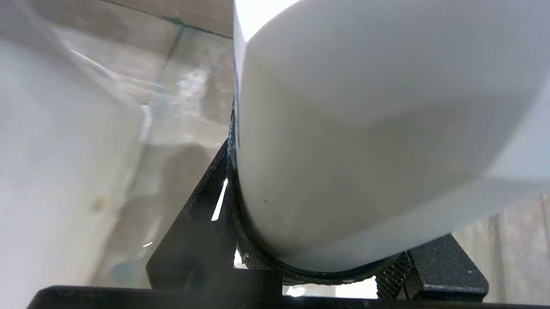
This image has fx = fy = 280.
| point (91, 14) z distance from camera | 40.2 cm |
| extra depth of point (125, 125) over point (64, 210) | 7.1 cm |
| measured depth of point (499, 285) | 32.2 cm |
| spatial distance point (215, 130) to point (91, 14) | 25.8 cm |
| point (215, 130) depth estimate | 37.8 cm |
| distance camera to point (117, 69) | 39.3 cm |
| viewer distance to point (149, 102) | 38.4 cm |
